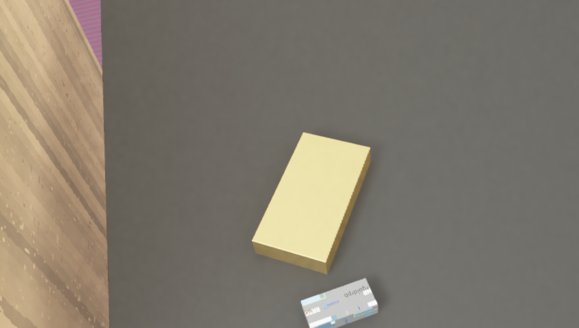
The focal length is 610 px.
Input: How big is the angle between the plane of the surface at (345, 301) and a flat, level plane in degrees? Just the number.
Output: 0
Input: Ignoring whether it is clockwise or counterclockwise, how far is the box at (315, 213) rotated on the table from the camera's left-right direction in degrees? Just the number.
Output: 69
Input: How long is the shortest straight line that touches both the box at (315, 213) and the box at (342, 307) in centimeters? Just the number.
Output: 4.0
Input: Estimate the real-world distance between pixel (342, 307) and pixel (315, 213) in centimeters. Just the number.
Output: 16.0
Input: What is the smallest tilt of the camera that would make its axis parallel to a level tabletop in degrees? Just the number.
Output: 52
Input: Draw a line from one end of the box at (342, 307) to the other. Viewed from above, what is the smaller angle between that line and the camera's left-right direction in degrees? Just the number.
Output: 18
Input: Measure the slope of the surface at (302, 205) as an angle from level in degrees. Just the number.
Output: 0
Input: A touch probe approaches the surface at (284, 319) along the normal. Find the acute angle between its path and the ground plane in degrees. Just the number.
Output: 90
